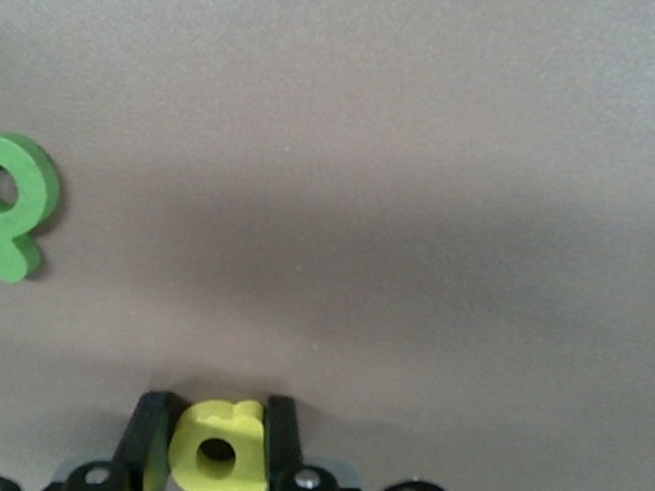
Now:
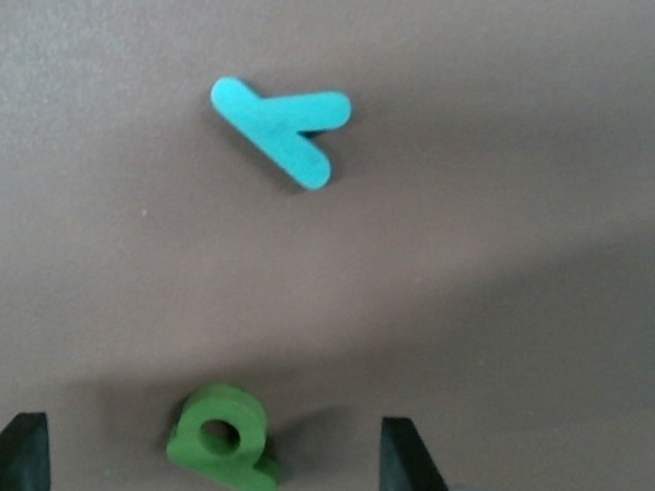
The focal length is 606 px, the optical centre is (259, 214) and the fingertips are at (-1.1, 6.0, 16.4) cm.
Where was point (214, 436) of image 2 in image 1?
out of view
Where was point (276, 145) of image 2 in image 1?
out of view
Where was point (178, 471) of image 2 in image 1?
out of view
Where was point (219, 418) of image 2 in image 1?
[5, 166]
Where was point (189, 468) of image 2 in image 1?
out of view
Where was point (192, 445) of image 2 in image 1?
out of view
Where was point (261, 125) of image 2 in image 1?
out of view
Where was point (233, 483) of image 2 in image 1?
out of view
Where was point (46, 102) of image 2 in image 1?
out of view
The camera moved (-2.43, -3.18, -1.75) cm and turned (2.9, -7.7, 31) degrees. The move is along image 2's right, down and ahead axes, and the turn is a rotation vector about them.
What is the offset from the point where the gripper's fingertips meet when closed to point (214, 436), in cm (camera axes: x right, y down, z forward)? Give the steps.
Same point in image 1: out of view, so can't triangulate
Estimated depth ≈ 16.6 cm
Right of the camera = (x - centre x) * depth / focal length = (214 - 259) * 16.6 / 606 = -1.2 cm
Down from the camera = (y - centre y) * depth / focal length = (436 - 214) * 16.6 / 606 = 6.1 cm
Offset = (right, down, depth) - fingertips = (-1.2, 6.1, 16.6) - (-1.1, 6.0, 16.4) = (-0.1, 0.1, 0.2) cm
If I closed now, would that point be between the fingertips? yes
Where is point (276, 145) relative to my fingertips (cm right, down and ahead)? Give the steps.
Same point in image 1: out of view, so can't triangulate
Estimated depth ≈ 14.5 cm
Right of the camera = (x - centre x) * depth / focal length = (276 - 259) * 14.5 / 606 = 0.4 cm
Down from the camera = (y - centre y) * depth / focal length = (145 - 214) * 14.5 / 606 = -1.7 cm
Offset = (right, down, depth) - fingertips = (0.4, -1.7, 14.5) - (-1.1, 6.0, 16.4) = (1.5, -7.7, -1.9) cm
If I closed now, would that point be between the fingertips? no
